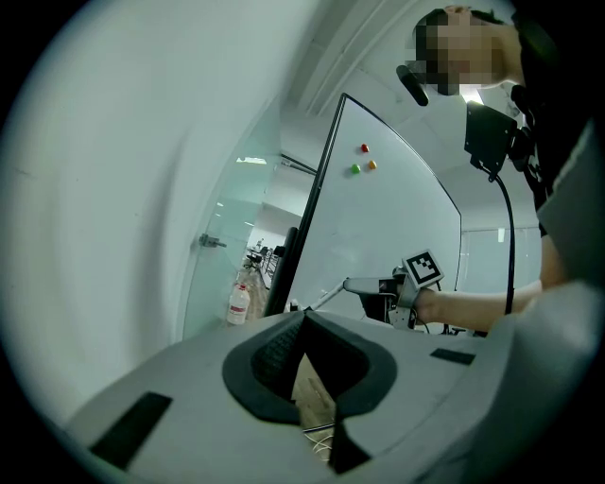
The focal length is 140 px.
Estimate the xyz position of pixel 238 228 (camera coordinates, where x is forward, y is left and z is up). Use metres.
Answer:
(1.364, 0.637, 0.126)

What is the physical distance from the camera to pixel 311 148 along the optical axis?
2.07 m

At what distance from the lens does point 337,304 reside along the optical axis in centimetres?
34.2

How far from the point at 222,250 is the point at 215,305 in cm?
57.8

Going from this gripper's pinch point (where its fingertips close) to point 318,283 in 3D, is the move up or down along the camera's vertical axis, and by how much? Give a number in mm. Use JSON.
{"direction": "down", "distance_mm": 49}

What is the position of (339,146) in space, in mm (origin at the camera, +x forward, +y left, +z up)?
(366, -111, 278)

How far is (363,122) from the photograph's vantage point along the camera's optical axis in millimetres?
410

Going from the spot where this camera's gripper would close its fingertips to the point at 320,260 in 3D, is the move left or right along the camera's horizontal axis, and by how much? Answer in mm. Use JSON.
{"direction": "right", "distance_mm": 37}

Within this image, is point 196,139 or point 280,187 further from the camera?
point 280,187

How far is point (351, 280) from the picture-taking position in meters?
0.29

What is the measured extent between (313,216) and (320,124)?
275.4 centimetres

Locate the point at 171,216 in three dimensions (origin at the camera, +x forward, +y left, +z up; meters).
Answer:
(0.457, 0.530, 0.101)

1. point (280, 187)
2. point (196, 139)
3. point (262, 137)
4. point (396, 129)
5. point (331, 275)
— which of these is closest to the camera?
point (331, 275)

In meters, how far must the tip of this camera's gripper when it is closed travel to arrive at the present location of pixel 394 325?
0.21

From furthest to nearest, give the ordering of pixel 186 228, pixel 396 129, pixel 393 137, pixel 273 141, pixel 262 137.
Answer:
1. pixel 396 129
2. pixel 273 141
3. pixel 262 137
4. pixel 186 228
5. pixel 393 137

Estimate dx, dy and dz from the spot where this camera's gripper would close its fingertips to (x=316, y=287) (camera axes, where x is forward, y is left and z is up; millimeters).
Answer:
(221, -26, -60)

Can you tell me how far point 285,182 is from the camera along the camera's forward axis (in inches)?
126.51

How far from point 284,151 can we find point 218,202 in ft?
5.07

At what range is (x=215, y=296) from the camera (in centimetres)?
115.0

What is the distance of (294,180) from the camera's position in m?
3.27

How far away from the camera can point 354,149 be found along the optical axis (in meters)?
0.38

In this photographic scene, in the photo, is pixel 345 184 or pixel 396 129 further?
pixel 396 129

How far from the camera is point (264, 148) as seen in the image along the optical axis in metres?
1.30

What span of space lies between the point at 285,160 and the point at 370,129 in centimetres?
189.8

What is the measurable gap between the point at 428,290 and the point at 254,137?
1.41 m

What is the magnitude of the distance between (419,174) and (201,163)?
1.01 metres

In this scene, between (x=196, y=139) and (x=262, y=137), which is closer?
(x=196, y=139)
